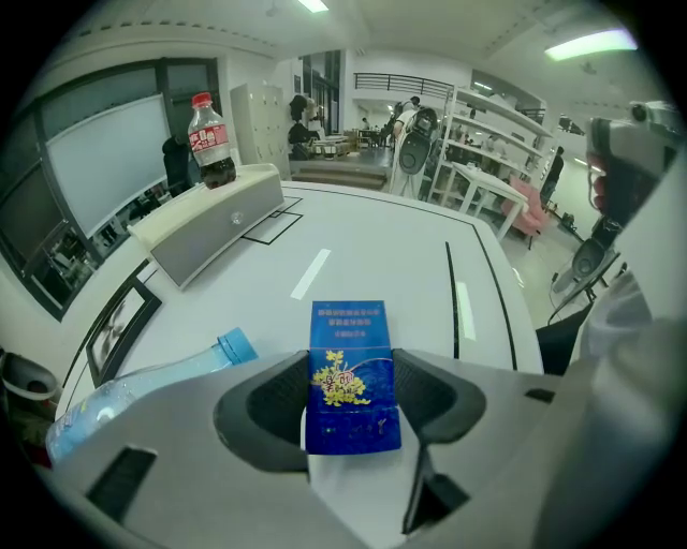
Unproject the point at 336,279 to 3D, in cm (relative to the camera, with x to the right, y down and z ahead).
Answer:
(-1.3, 0.6, 17.8)

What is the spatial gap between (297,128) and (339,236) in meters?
4.316

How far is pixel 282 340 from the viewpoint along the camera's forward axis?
12.9 cm

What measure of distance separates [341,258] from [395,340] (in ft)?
0.376

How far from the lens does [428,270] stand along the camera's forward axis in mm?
194

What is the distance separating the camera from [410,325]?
5.59 inches

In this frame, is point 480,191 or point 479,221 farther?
point 480,191

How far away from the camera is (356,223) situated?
0.863 ft

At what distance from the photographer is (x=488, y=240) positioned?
0.258 m

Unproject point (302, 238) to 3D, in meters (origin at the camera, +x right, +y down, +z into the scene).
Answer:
(-0.067, -0.052, 0.229)

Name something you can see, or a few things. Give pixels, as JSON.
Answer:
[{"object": "packet", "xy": [351, 370]}]

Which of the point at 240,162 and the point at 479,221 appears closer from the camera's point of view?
the point at 479,221

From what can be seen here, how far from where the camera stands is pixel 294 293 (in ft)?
0.534

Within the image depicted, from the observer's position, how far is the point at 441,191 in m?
2.362

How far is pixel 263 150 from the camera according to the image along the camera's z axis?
2.160m

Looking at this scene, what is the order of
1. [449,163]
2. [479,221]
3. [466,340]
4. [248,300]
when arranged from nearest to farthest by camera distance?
[466,340] → [248,300] → [479,221] → [449,163]

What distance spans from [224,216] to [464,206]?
1.681 m

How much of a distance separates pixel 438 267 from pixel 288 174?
368.1cm
